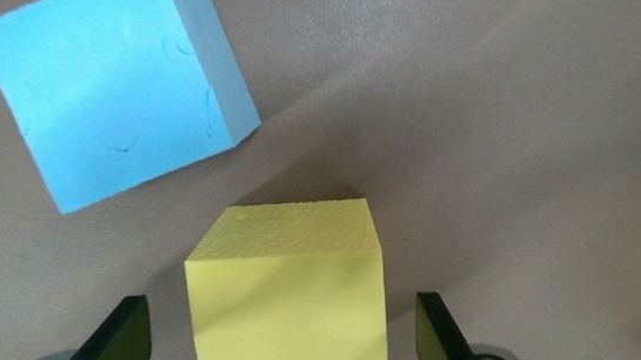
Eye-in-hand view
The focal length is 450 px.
1. If someone crossed the light blue block at x=112, y=79 over to the gripper's opposite side, would it move right or left as seen by the camera?
right
2. Cutting away the image from the bottom up, is the light blue block at x=112, y=79 gone before the yellow block at x=287, y=300?
no
3. If the light blue block at x=112, y=79 slides right in the image, does the sideways gap between it and the yellow block at x=287, y=300 get smaller?
yes
4. Which of the yellow block at x=287, y=300 or the light blue block at x=112, y=79 survives longer if the picture is cropped downward from its top?
the yellow block
